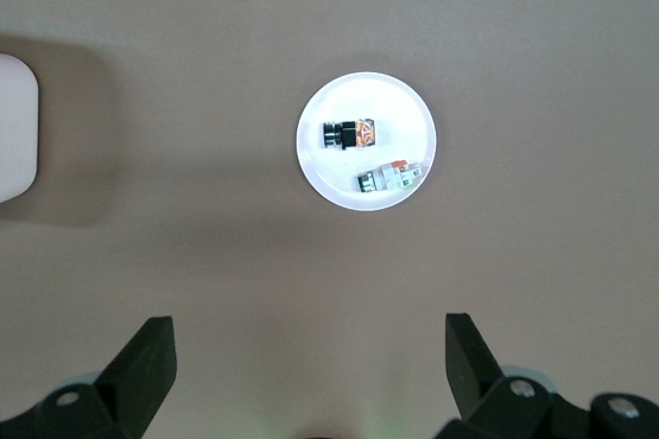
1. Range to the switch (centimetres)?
61.8 cm
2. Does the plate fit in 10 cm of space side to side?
nope
